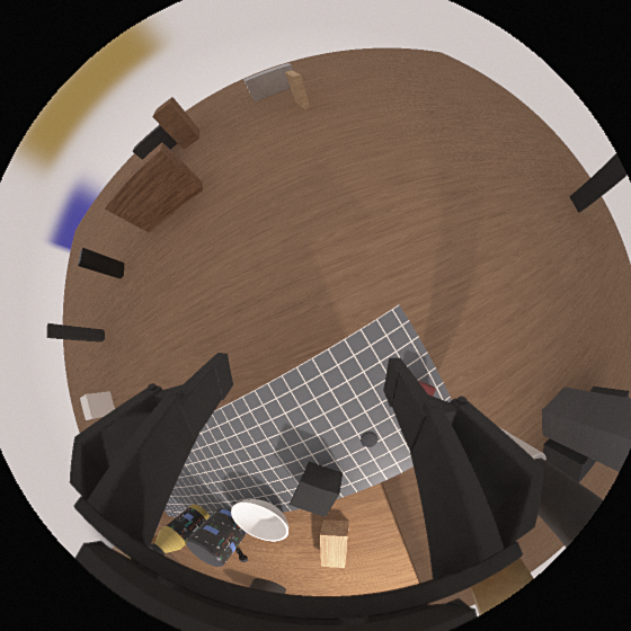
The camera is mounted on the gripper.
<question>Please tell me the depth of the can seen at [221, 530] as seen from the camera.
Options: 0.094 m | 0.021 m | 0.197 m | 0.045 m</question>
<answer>0.197 m</answer>
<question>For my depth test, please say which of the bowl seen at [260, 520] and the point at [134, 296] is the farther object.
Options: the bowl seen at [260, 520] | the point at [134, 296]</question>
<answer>the point at [134, 296]</answer>
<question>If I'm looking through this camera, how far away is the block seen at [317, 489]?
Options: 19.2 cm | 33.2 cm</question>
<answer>19.2 cm</answer>
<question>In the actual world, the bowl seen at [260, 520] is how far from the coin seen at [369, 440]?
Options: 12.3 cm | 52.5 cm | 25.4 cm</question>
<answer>25.4 cm</answer>
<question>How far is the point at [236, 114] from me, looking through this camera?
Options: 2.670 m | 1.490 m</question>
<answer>1.490 m</answer>
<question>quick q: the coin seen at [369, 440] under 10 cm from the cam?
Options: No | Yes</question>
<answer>No</answer>
